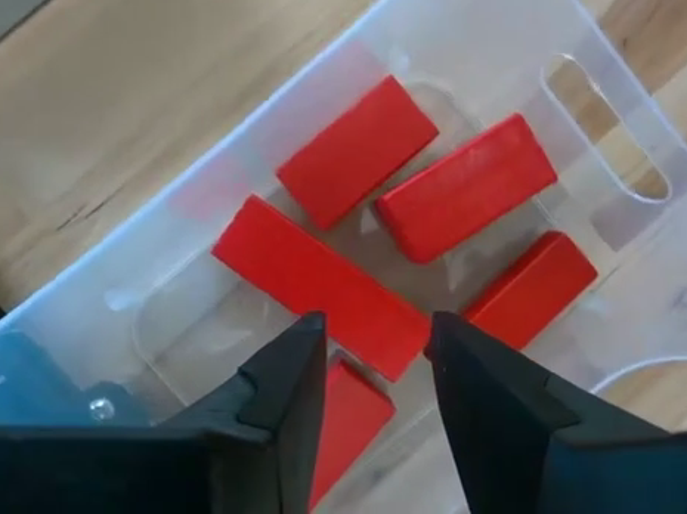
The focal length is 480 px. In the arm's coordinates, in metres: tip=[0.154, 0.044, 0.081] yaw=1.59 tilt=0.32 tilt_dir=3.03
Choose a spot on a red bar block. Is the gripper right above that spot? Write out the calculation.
Red bar block: at (355, 154)
Where the gripper would land: (362, 296)
Gap right in the picture ≈ -0.003 m
Gap up in the picture ≈ 0.054 m
Picture right, in the arm's axes = (cos(yaw), sin(yaw)) = (cos(1.59), sin(1.59)) = (-0.019, 1.000)
Picture up, in the arm's axes = (-sin(yaw), cos(yaw)) = (-1.000, -0.019)
Move = gap right × picture right + gap up × picture up = -0.003 × (-0.019, 1.000) + 0.054 × (-1.000, -0.019) = (-0.054, -0.004) m
New position = tip + move = (0.154, 0.044) + (-0.054, -0.004) = (0.100, 0.040) m
Length of the move = √((-0.054)² + (-0.004)²) = 0.054 m
Lined up (within 0.02 m)? 0.054 ≥ 0.02, so no
